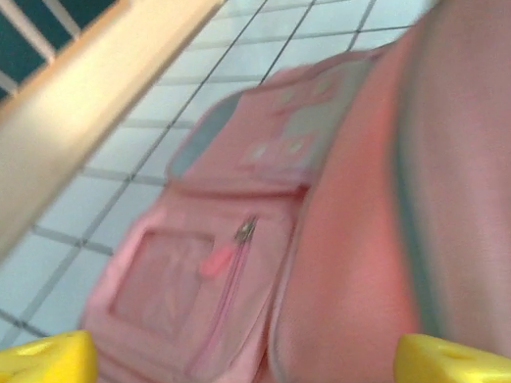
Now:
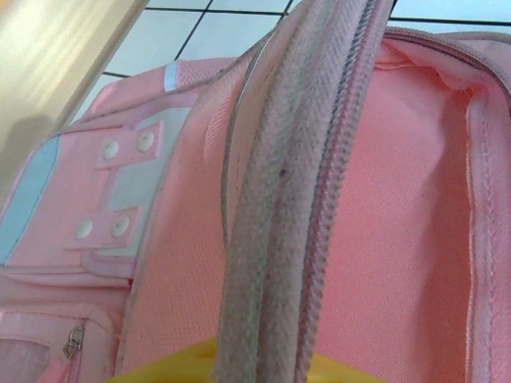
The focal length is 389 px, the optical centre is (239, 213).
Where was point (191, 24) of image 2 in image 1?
[193, 90]
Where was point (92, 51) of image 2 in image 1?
[113, 110]
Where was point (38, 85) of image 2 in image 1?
[70, 129]
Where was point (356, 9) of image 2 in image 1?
out of view
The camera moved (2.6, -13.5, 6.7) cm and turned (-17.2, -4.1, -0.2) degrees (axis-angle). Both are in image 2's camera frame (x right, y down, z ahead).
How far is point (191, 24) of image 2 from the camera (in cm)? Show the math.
In image 1: (193, 90)
Lens distortion: small
With the camera's turn undone = (193, 90) rotated by (17.2, 4.1, 0.2) degrees = (217, -56)
Parallax in y = -56 − 24 = -80 px
Pixels from centre = -56 − 213 = -269 px
Depth = (focal length × move down − pixels from centre × move ahead) / parallax = (389 × (-13.5) − (-269) × 6.7) / (-80) = (-5251.5 − (-1802.3)) / (-80) = -3449.2 / (-80) = 43.1 cm
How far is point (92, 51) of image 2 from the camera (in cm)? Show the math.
In image 1: (113, 110)
Lens distortion: small
With the camera's turn undone = (113, 110) rotated by (17.2, 4.1, 0.2) degrees = (129, -27)
Parallax in y = -27 − 51 = -78 px
Pixels from centre = -27 − 213 = -240 px
Depth = (focal length × move down − pixels from centre × move ahead) / parallax = (389 × (-13.5) − (-240) × 6.7) / (-78) = (-5251.5 − (-1608)) / (-78) = -3643.5 / (-78) = 46.7 cm
